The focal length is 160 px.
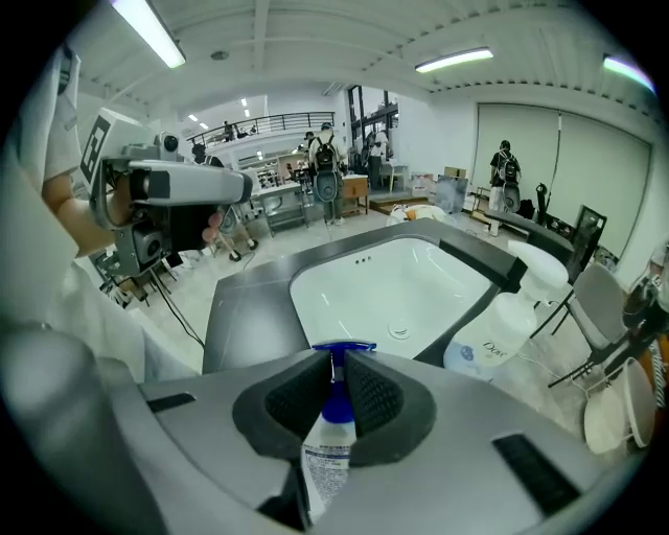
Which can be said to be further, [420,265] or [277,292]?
[420,265]

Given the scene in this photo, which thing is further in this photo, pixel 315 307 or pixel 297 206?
pixel 297 206

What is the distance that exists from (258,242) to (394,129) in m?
4.742

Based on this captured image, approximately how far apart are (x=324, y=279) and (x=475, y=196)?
434.1 centimetres

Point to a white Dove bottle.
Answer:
[491,339]

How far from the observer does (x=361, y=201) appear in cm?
334.1

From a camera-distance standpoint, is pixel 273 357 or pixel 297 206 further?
pixel 297 206

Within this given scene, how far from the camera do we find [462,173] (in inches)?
109.80

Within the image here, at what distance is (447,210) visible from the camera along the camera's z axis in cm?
310.4

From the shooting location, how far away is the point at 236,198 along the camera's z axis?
0.332 feet

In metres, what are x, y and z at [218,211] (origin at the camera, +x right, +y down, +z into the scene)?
(-0.112, -0.056, 0.125)

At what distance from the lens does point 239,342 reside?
23.9 centimetres

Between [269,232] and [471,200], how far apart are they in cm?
455.0

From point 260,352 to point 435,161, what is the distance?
496.0 centimetres

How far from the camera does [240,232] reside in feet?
7.705

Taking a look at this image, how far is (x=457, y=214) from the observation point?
2988 mm

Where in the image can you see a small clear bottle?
(327, 452)

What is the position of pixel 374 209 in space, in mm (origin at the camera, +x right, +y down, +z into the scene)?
(873, -1396, 3420)

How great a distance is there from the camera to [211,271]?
1.958m
